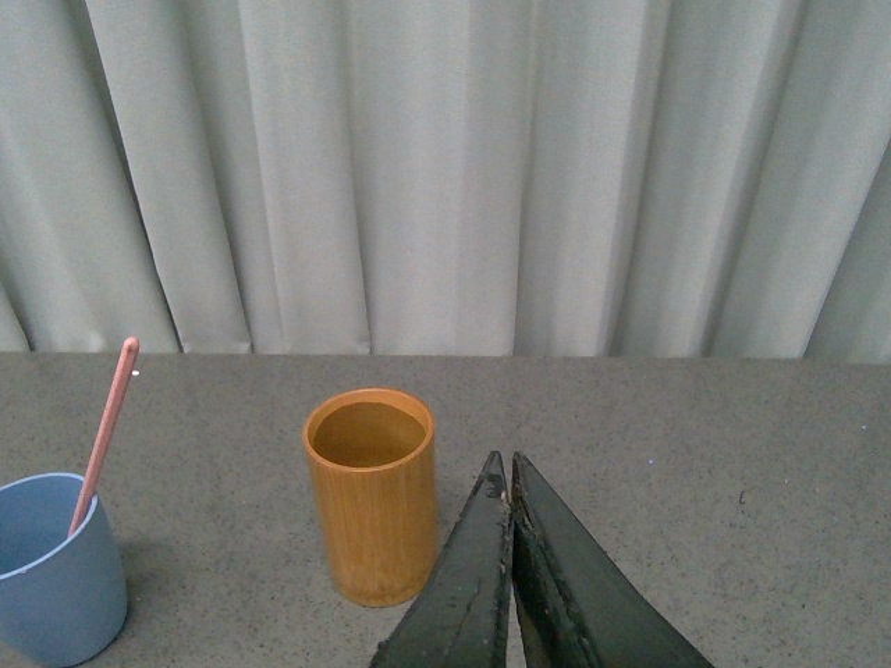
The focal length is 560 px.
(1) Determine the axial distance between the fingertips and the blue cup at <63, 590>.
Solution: Approximately 4.6 inches.
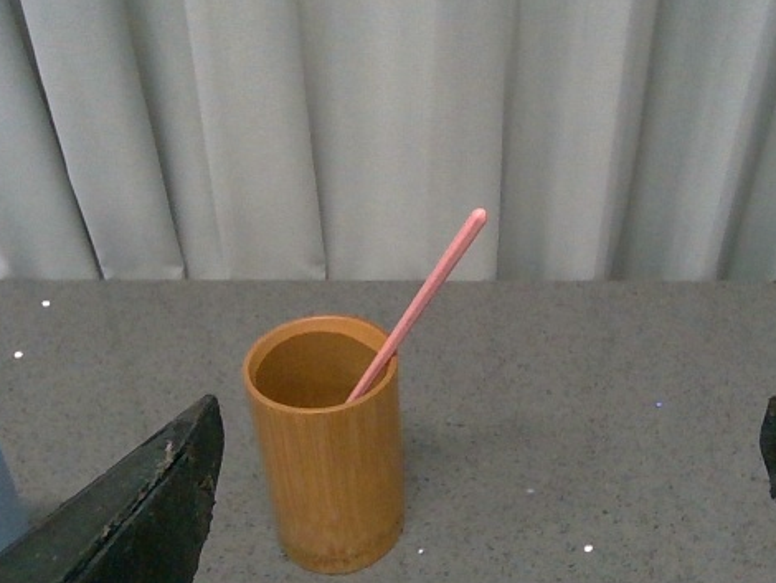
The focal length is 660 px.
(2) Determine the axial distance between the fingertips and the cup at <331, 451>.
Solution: Approximately 6.3 inches.
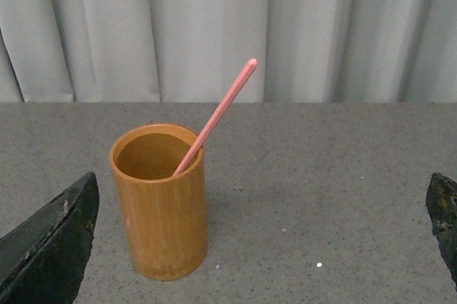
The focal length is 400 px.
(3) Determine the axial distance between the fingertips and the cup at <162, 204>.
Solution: Approximately 6.4 inches.
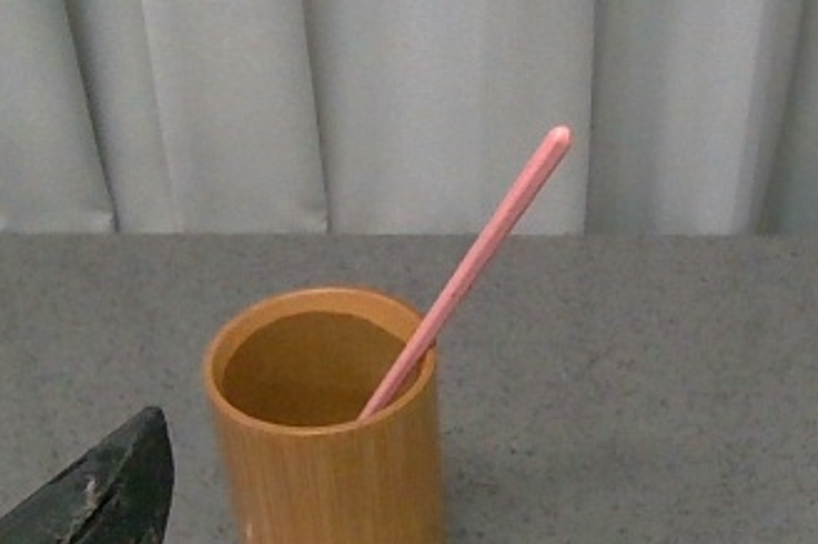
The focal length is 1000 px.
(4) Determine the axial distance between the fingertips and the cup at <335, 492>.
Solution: Approximately 6.4 inches.
